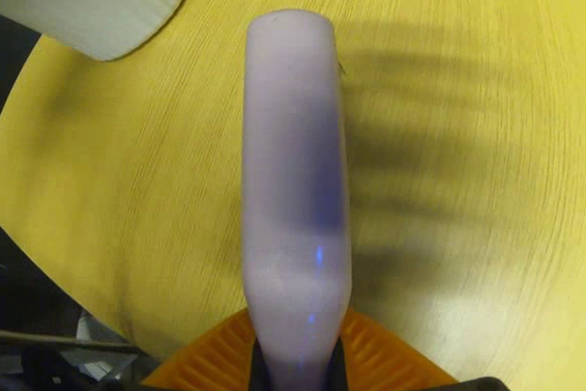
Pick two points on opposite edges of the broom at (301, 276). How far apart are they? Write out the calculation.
True size ~ 3.2 cm
Edges: (242, 278), (351, 275)
Size in the image = sqrt((351 - 242)**2 + (278 - 275)**2) = 109 px
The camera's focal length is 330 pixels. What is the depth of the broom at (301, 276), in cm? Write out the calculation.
Distance from the camera = focal length * true size / size in the image = 330 * 3.2 / 109 = 9.7 cm
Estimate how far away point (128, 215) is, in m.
0.20
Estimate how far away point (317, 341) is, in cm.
9.0
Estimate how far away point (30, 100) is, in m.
0.30
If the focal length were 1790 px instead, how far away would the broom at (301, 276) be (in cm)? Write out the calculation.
Distance from the camera = focal length * true size / size in the image = 1790 * 3.2 / 109 = 52.6 cm
